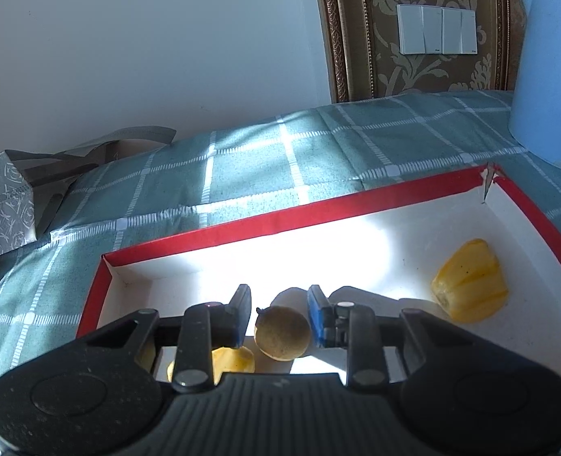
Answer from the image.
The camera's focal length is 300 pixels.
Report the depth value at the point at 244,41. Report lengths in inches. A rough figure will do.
17 inches.

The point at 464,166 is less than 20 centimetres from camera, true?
No.

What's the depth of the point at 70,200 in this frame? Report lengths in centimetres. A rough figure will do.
34 centimetres.

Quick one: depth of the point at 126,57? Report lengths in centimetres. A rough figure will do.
42 centimetres.

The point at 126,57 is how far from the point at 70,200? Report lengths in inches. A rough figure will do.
11 inches.

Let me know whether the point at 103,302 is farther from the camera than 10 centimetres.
Yes.

